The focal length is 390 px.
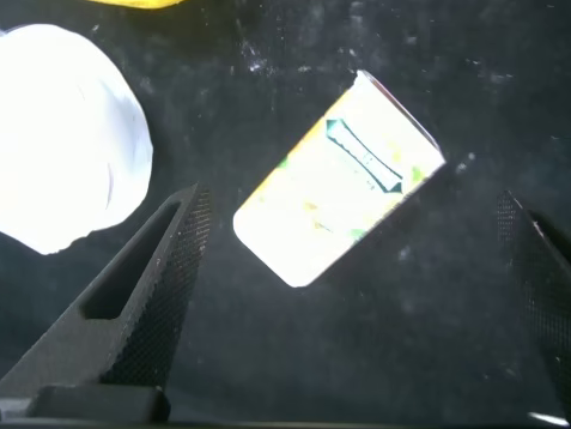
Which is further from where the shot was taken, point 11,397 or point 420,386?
point 420,386

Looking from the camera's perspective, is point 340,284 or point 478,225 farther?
point 340,284

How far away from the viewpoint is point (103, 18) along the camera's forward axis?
0.620 ft

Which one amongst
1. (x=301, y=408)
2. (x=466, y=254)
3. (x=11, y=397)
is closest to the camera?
(x=11, y=397)

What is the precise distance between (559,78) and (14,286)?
0.32 m

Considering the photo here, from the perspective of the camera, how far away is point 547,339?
0.09 m

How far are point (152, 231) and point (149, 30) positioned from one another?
0.398ft

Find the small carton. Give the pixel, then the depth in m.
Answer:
[336, 179], 0.140 m

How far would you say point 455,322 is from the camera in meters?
0.19

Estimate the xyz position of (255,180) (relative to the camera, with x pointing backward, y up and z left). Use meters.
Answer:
(-0.194, 0.017, 0.014)

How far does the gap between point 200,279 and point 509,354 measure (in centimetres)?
16.9

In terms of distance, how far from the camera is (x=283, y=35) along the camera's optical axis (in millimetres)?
168

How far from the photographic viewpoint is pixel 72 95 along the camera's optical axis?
0.17 metres

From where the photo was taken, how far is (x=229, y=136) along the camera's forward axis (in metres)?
0.19

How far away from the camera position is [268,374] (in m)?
0.23

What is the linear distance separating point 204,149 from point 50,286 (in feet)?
0.48

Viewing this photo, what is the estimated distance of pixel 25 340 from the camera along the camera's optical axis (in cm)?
28.2

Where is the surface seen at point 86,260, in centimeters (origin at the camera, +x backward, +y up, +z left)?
(-24.3, -2.8, 11.8)
